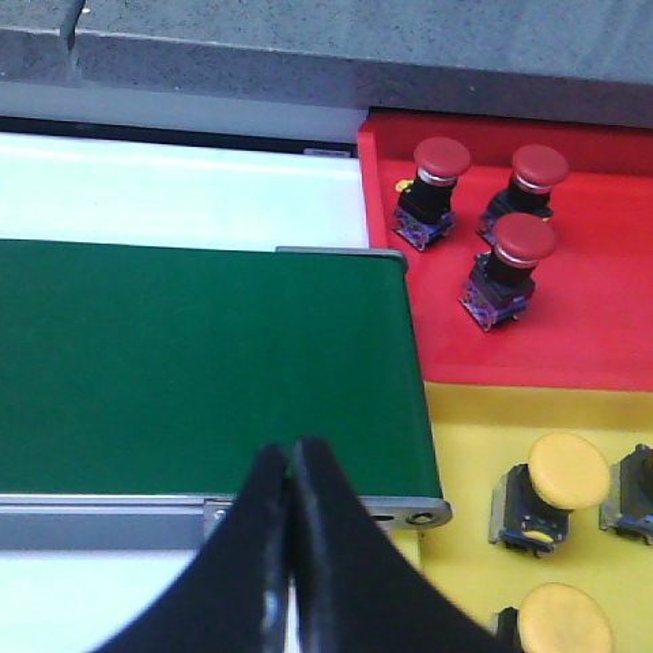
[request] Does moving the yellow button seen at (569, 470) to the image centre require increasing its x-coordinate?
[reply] no
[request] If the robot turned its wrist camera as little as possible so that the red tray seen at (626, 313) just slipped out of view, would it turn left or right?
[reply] left
